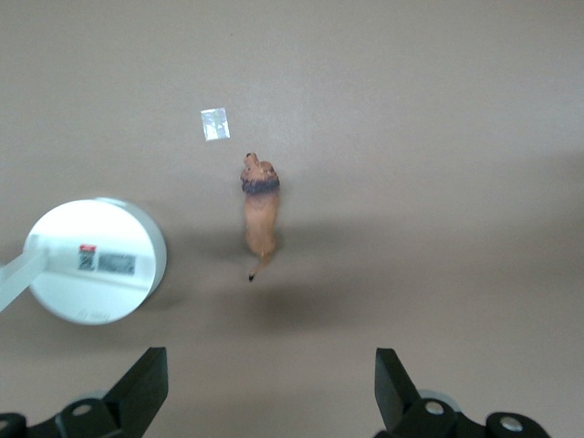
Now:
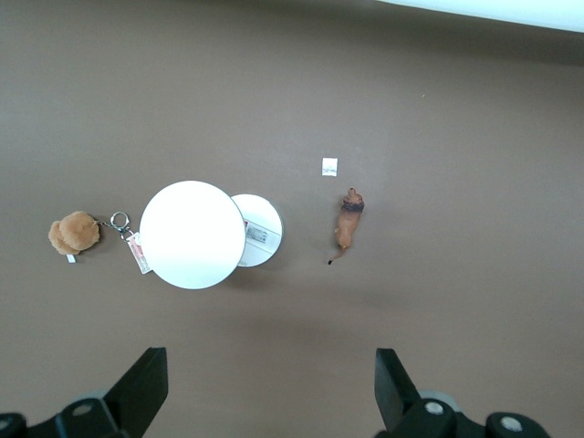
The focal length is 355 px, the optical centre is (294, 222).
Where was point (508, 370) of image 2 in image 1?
[537, 365]
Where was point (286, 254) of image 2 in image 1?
[181, 279]
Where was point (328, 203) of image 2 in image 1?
[226, 184]
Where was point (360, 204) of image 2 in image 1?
[271, 179]
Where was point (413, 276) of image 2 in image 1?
[384, 269]
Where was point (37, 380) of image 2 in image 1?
out of view
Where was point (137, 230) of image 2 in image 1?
out of view
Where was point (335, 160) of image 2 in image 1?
[221, 111]
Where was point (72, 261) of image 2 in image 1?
out of view
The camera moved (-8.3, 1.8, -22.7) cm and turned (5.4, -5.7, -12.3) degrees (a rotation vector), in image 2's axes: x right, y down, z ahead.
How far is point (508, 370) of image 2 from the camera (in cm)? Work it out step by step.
In image 1: (537, 365)
Lens distortion: small
Corrected for the turn = (537, 365) rotated by (-5.4, 5.7, 12.3) degrees = (562, 478)
Disparity in y = 478 - 370 = 108 px
Pixels from centre = 478 - 222 = 256 px
Depth = (focal length · move down - pixels from centre · move ahead) / disparity = (355 · 1.8 - 256 · (-22.7)) / 108 = (639 - (-5811.2)) / 108 = 6450.2 / 108 = 59.7 cm
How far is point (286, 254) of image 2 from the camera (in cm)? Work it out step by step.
In image 1: (181, 279)
Lens distortion: small
Corrected for the turn = (181, 279) rotated by (-5.4, 5.7, 12.3) degrees = (204, 290)
Disparity in x = 204 - 286 = -82 px
Pixels from centre = 204 - 294 = -90 px
Depth = (focal length · move right - pixels from centre · move ahead) / disparity = (355 · (-8.3) - (-90) · (-22.7)) / (-82) = (-2946.5 - 2043) / (-82) = -4989.5 / (-82) = 60.8 cm
